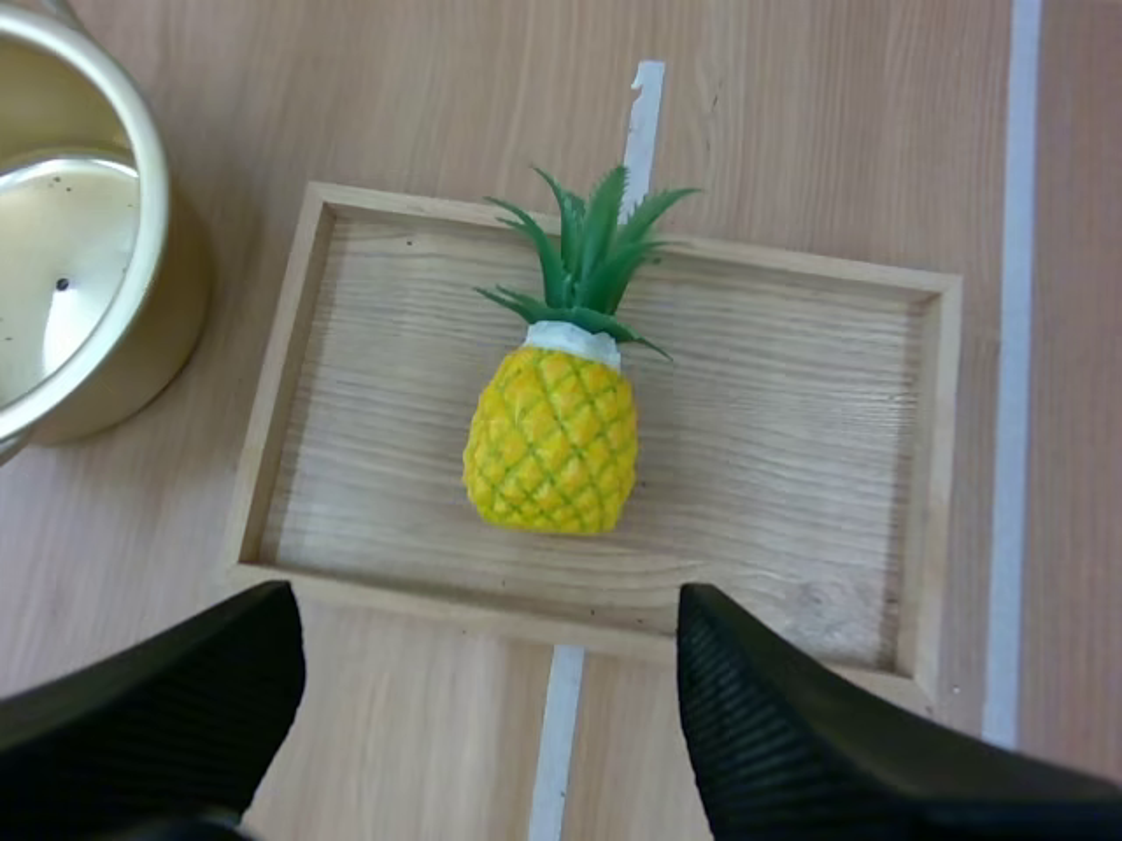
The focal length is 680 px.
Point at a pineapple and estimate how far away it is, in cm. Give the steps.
Position in the image: (551, 451)
Opposite edges: (534, 530), (592, 193)
Apparent size = sqrt((592 - 534)**2 + (530 - 193)**2) = 342 px
True size ~ 11.0 cm
Distance from the camera = focal length * true size / apparent size = 680 * 11.0 / 342 = 21.9 cm
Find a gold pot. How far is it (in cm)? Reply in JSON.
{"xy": [102, 254], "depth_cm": 28.7}
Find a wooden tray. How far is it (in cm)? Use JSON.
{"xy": [796, 430], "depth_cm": 26.5}
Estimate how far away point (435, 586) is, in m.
0.259
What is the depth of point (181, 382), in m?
0.282
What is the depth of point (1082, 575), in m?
0.262
